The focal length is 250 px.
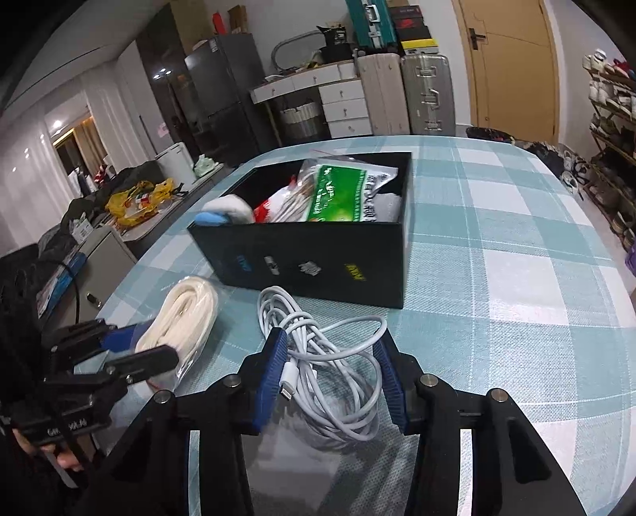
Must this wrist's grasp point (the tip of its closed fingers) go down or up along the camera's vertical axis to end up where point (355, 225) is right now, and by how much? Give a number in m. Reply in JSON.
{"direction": "up", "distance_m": 0.063}

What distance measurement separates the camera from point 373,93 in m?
1.384

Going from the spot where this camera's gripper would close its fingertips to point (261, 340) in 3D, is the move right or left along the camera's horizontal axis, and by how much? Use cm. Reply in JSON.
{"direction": "left", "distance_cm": 5.3}

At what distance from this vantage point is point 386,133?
1.605 meters

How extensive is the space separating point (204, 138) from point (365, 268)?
296.4 centimetres

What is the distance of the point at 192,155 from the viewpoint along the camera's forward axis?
2461mm

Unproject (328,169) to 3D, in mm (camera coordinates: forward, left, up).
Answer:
(191, 1, 89)

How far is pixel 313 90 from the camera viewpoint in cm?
167.0

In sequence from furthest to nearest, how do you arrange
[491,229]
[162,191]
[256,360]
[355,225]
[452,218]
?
[162,191]
[452,218]
[491,229]
[355,225]
[256,360]

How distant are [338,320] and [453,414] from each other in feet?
0.402

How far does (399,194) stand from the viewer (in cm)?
18.1

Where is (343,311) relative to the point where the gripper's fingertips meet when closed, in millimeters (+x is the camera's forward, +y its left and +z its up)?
(51, -9, 9)

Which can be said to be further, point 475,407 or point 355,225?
point 355,225

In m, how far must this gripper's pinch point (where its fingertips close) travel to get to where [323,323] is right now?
0.047

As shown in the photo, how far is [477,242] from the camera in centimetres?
19.7

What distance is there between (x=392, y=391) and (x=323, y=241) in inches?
3.69

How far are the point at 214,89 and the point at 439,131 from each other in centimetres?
201.1

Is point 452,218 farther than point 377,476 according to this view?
Yes

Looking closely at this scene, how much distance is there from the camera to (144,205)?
79.1cm

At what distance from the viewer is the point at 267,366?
0.087m

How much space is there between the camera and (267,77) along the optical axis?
147.4cm

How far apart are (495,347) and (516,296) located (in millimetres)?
51

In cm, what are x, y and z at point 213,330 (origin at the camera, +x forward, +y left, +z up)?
(19.4, 10.3, -4.9)

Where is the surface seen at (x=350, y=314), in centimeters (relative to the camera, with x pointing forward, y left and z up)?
(17.7, -1.5, -2.9)

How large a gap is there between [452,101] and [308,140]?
1.219m

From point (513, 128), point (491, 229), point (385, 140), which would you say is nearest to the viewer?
point (491, 229)

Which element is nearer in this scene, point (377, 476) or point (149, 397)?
point (377, 476)
